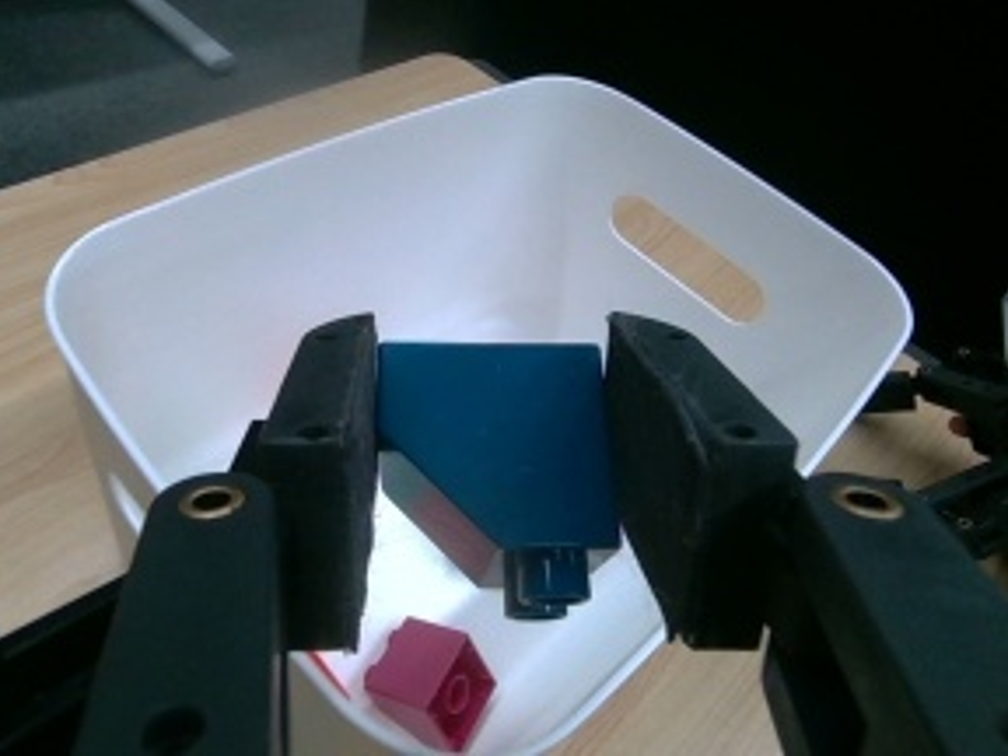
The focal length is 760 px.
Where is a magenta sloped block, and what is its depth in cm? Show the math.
Pixel: (428, 680)
Edges: (387, 652), (482, 712)
Size in the image = sqrt((482 - 387)^2 + (712 - 652)^2) = 112 px
Physical size: about 4.0 cm
Depth = focal length * physical size / size in the image = 760 * 4.0 / 112 = 27.1 cm
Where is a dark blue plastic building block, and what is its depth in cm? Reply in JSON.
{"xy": [491, 411], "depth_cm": 11.1}
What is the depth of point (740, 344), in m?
0.337
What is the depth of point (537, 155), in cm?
35.1
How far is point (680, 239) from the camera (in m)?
0.522
